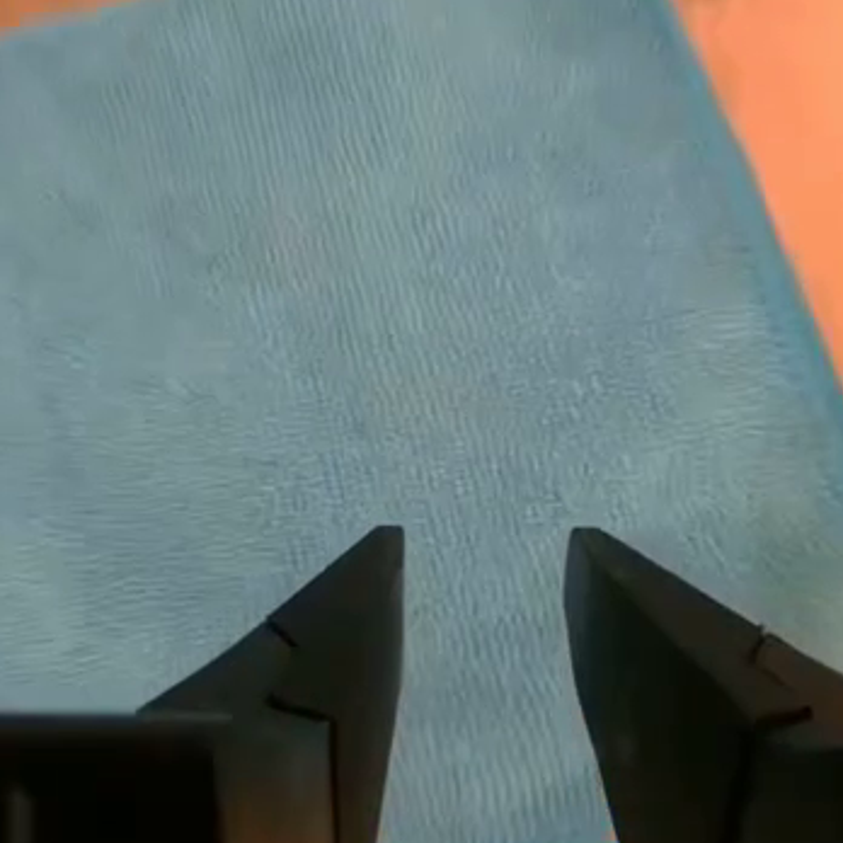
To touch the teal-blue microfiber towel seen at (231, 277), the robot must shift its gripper 5.1 centimeters to the left, 2.8 centimeters up and 7.8 centimeters forward.
